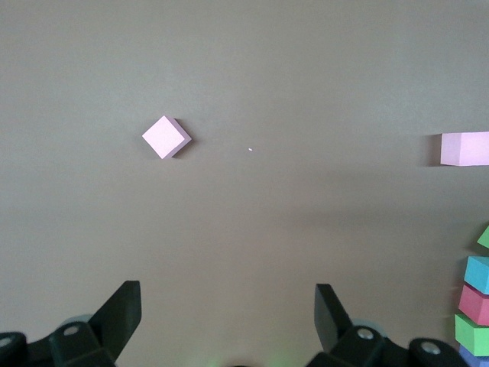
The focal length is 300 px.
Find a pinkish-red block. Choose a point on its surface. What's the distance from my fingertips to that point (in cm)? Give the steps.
Where the fingertips would meet: at (228, 298), depth ≈ 16.4 cm
Pinkish-red block: at (474, 302), depth ≈ 62.0 cm
Forward = object depth − fingertip depth = 62.0 − 16.4 = 45.6 cm
Right of the fingertips ≈ 49.1 cm
Down from the fingertips ≈ 18.2 cm
Total distance = √(forward² + right² + down²) = √(45.6² + 49.1² + 18.2²) = 69.4 cm
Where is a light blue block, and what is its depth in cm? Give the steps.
Pixel: (477, 264)
Opposite edges: (476, 256), (476, 288)
Size in pixels = 288 − 256 = 32 px
Actual size ≈ 6.6 cm
Depth = focal length × actual size / size in pixels = 300 × 6.6 / 32 = 61.9 cm
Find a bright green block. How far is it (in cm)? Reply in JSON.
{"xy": [472, 336], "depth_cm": 62.3}
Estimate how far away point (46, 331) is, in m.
0.72
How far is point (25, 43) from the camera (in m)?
0.61
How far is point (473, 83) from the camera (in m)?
0.59
